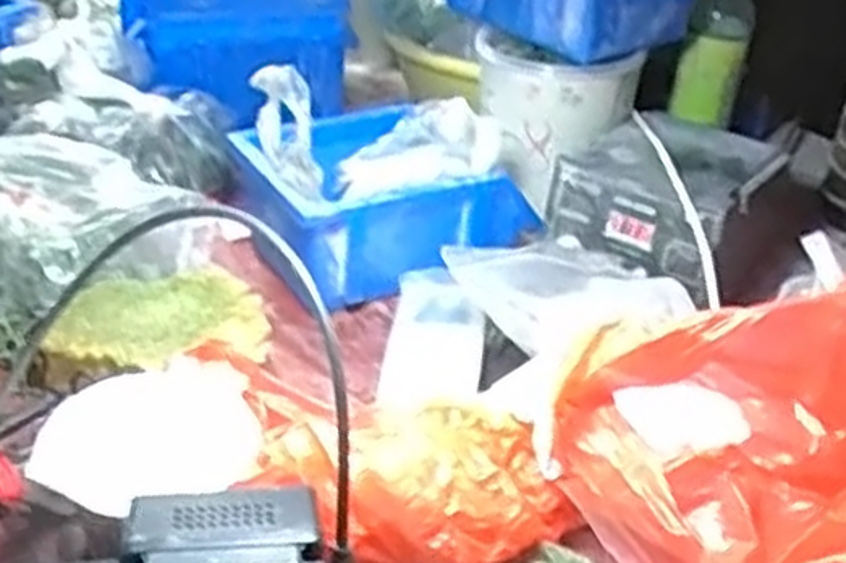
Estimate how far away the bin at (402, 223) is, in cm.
72.9
